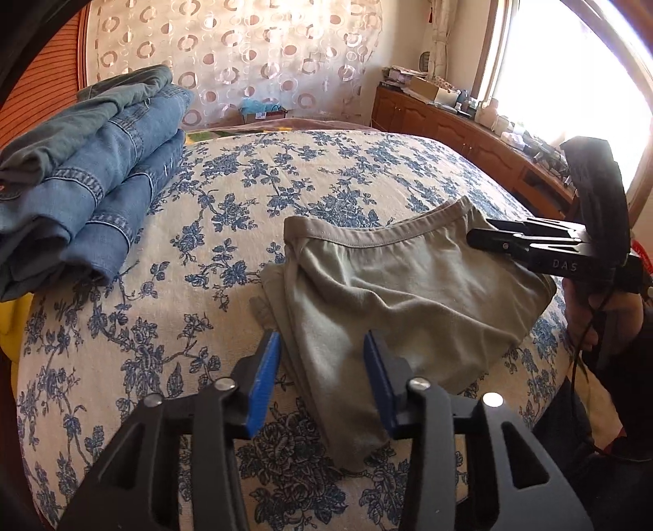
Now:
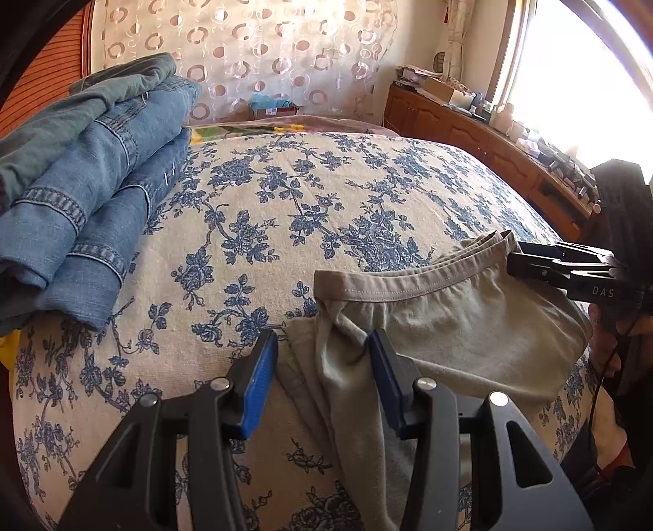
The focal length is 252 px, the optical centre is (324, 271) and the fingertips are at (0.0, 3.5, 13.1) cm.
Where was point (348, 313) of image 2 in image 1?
[311, 249]
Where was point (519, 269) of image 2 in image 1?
[482, 242]
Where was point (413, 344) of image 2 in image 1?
[367, 282]
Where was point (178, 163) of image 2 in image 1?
[175, 159]
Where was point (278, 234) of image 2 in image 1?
[257, 209]
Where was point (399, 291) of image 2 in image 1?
[355, 240]
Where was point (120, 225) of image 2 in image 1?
[129, 202]
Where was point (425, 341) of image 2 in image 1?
[379, 282]
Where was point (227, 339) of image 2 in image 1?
[213, 283]
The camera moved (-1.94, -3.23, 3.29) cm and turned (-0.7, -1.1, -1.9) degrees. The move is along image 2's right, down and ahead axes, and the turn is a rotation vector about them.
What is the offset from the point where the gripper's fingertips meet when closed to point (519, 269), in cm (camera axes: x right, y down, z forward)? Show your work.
In image 1: (482, 242)
Lens distortion: too large to triangulate
Depth by eye: about 15.9 cm
Right of the camera: about 15.9 cm
Down from the camera: about -0.1 cm
Offset = (right, down, depth) - fingertips = (15.9, -0.1, 15.9) - (0.0, 3.5, 13.1) = (15.9, -3.6, 2.8) cm
If I closed now, would that point be between the fingertips? no
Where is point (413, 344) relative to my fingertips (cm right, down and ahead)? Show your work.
In image 1: (367, 282)
Lens distortion: too large to triangulate
Depth by eye: about 12.5 cm
Right of the camera: about 4.8 cm
Down from the camera: about 3.9 cm
Offset = (right, down, depth) - fingertips = (4.8, 3.9, 12.5) - (0.0, 3.5, 13.1) = (4.8, 0.4, -0.6) cm
If I closed now, would that point be between the fingertips? maybe
